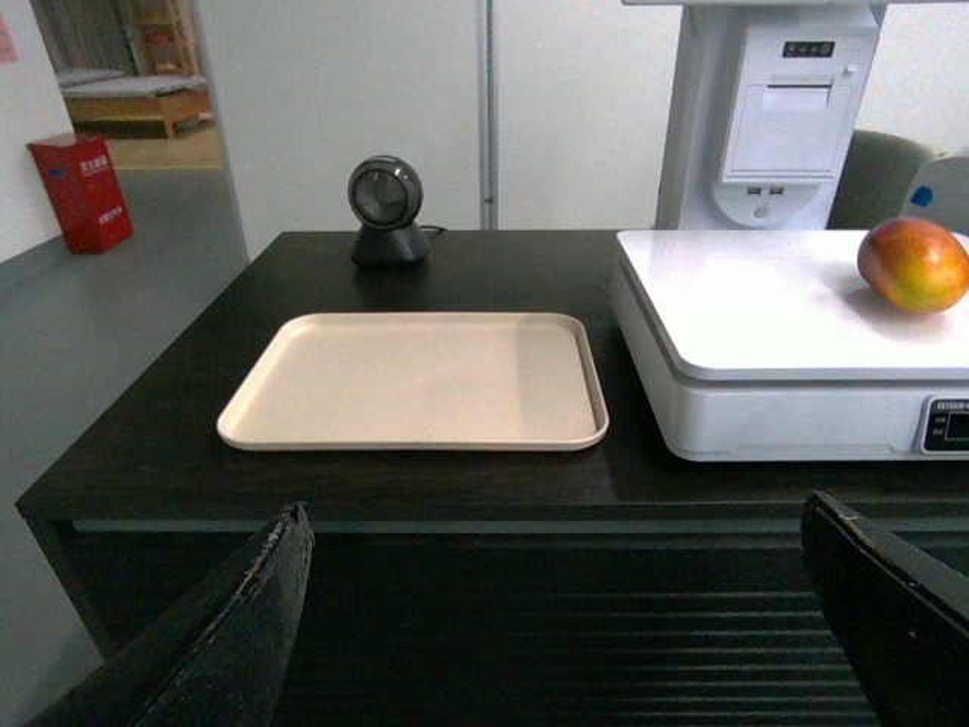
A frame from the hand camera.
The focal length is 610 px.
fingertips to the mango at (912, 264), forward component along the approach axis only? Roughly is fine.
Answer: 33 cm.
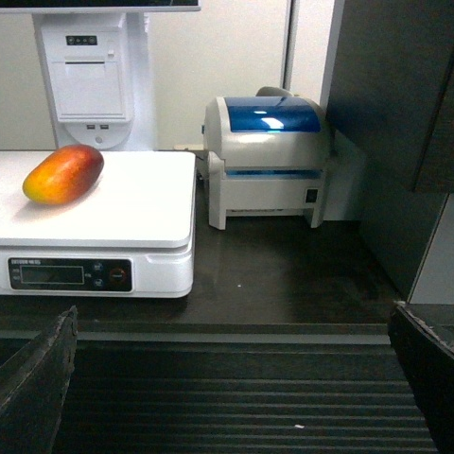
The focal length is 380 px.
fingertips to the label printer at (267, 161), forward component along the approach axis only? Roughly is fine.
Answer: 43 cm.
